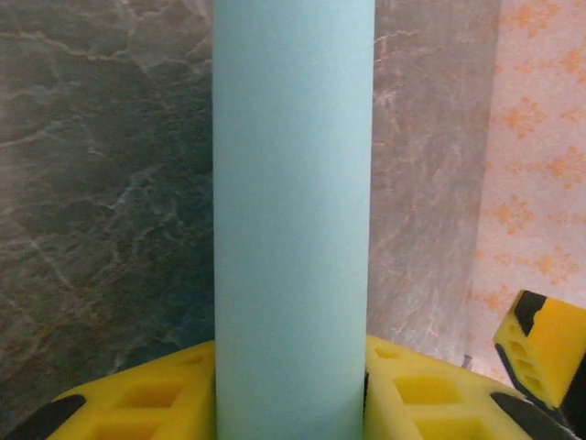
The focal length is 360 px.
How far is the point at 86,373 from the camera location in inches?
3.55

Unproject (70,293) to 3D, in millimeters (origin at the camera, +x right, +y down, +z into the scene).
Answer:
(-52, 17, 85)

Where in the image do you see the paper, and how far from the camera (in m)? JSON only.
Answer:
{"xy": [293, 183], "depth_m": 0.051}

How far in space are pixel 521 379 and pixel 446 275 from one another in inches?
7.82

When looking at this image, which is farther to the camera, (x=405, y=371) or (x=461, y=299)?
(x=461, y=299)

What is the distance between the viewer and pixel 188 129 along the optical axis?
0.106 metres

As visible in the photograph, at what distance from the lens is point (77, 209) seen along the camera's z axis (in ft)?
0.276

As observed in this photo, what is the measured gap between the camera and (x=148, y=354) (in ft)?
0.341

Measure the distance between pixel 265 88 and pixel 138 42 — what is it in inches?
2.37

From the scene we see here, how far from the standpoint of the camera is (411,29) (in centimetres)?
23.2

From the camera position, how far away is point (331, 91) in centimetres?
5.1

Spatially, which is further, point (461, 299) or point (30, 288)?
point (461, 299)

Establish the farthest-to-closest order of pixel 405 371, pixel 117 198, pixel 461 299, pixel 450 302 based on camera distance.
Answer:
1. pixel 461 299
2. pixel 450 302
3. pixel 117 198
4. pixel 405 371

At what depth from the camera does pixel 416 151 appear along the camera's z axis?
0.870 feet

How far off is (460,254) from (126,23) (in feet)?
1.407

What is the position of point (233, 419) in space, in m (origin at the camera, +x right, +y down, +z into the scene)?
(-0.010, 0.035, 0.063)

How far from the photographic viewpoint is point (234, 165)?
5.3 cm

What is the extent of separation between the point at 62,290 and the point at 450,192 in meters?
0.352
